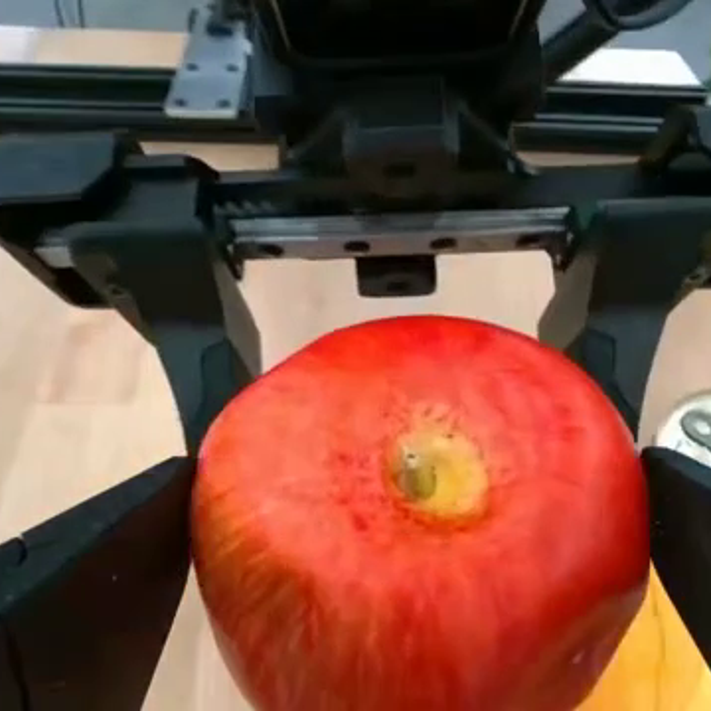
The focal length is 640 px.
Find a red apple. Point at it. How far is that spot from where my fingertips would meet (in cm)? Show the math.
Where the fingertips would meet: at (414, 473), depth ≈ 11.0 cm
Red apple: at (421, 496), depth ≈ 8.8 cm
Forward = object depth - fingertip depth = 8.8 - 11.0 = -2.2 cm
Right of the fingertips ≈ -0.1 cm
Down from the fingertips ≈ -0.1 cm
Straight-line distance = sqrt(forward^2 + right^2 + down^2) = sqrt((-2.2)^2 + (-0.1)^2 + (-0.1)^2) = 2.2 cm
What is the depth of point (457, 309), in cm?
36.2
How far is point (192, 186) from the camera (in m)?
0.13
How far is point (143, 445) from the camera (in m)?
0.30
